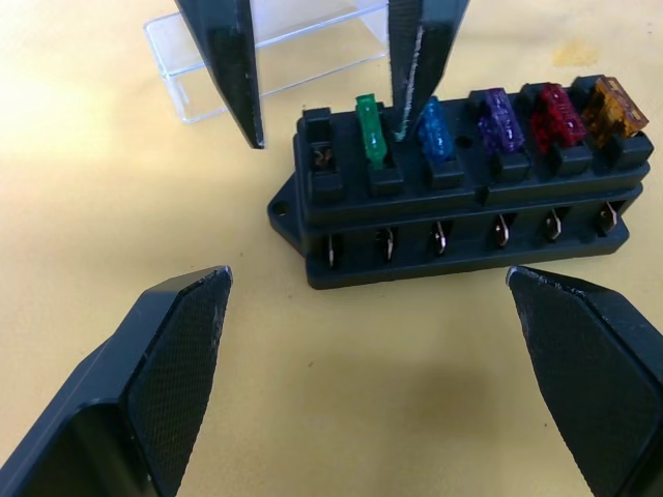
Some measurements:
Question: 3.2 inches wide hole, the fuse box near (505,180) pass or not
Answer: yes

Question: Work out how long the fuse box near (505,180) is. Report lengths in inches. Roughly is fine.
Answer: 4 inches

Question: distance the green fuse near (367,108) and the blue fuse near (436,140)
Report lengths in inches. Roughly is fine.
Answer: 1 inch

